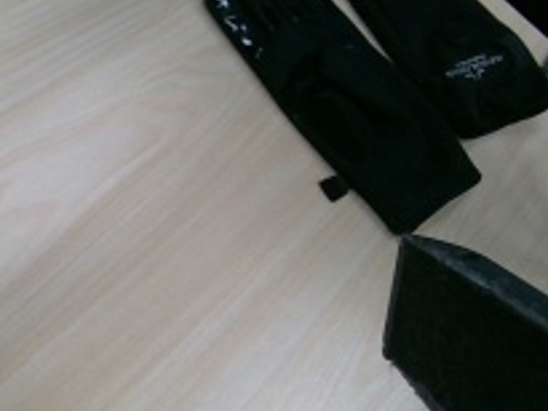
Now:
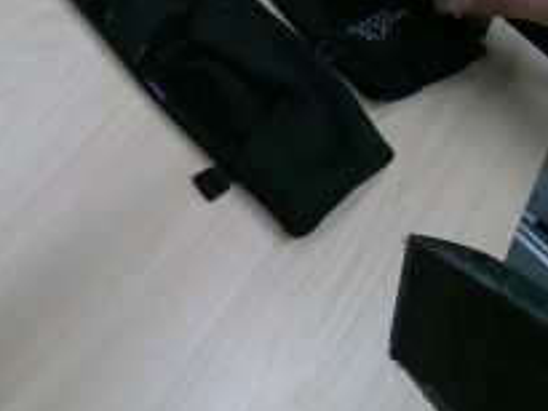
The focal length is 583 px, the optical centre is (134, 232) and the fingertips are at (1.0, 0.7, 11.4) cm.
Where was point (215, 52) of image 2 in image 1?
[338, 85]
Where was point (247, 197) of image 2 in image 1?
[360, 201]
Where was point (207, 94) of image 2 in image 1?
[332, 118]
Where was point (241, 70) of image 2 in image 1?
[358, 101]
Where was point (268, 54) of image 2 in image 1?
[379, 89]
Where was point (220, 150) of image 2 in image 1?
[341, 163]
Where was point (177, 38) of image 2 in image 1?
[310, 73]
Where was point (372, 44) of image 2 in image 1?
[466, 85]
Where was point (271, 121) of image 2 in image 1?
[381, 142]
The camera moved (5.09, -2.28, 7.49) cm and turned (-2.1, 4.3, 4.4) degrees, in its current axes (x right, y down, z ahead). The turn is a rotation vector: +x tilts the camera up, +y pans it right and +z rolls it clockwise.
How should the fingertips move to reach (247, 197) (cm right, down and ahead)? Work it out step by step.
In image 1: (360, 201)
Lens distortion: small
With the camera's turn undone = (360, 201) rotated by (2.1, -4.3, -4.4) degrees = (308, 165)
Shift in x = 308 − 247 = 61 px
Pixels from centre = 308 − 134 = 174 px
Depth = (focal length × move right − pixels from centre × move ahead) ÷ shift = (583 × 5.09 − 174 × 7.49) ÷ 61 = (2967.47 − 1303.26) ÷ 61 = 1664.21 ÷ 61 = 27.3 cm
Right of the camera = (x − centre x) × depth ÷ focal length = (247 − 134) × 27.3 ÷ 583 = 5.3 cm
Down from the camera = (y − centre y) × depth ÷ focal length = (197 − 232) × 27.3 ÷ 583 = -1.6 cm
From the fingertips = (right, down, depth) − fingertips = (5.3, -1.6, 27.3) − (1.0, 0.7, 11.4) = (4.3, -2.3, 15.9) cm
Would closing now pinch that exact spot? no
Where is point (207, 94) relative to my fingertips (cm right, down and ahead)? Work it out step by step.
In image 1: (332, 118)
Lens distortion: small
With the camera's turn undone = (332, 118) rotated by (2.1, -4.3, -4.4) degrees = (276, 85)
Shift in x = 276 − 207 = 69 px
Pixels from centre = 276 − 134 = 142 px
Depth = (focal length × move right − pixels from centre × move ahead) ÷ shift = (583 × 5.09 − 142 × 7.49) ÷ 69 = (2967.47 − 1063.58) ÷ 69 = 1903.89 ÷ 69 = 27.6 cm
Right of the camera = (x − centre x) × depth ÷ focal length = (207 − 134) × 27.6 ÷ 583 = 3.5 cm
Down from the camera = (y − centre y) × depth ÷ focal length = (94 − 232) × 27.6 ÷ 583 = -6.5 cm
From the fingertips = (right, down, depth) − fingertips = (3.5, -6.5, 27.6) − (1.0, 0.7, 11.4) = (2.5, -7.2, 16.2) cm
Would closing now pinch that exact spot? no
